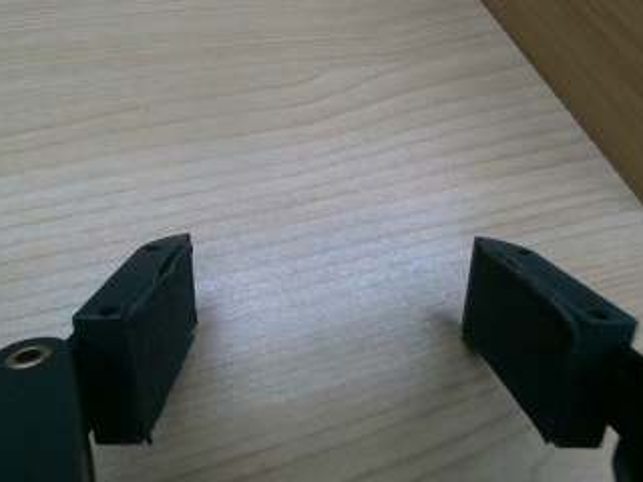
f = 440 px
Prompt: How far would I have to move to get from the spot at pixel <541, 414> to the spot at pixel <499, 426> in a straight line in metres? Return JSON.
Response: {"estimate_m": 0.032}

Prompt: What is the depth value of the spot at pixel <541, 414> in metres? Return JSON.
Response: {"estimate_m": 0.073}

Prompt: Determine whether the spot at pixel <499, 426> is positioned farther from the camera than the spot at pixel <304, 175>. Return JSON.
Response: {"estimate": false}

